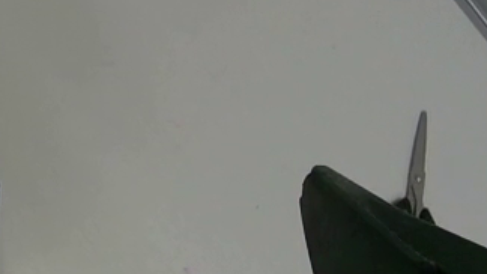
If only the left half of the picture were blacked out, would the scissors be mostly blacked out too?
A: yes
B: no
B
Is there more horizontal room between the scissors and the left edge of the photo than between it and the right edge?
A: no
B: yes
B
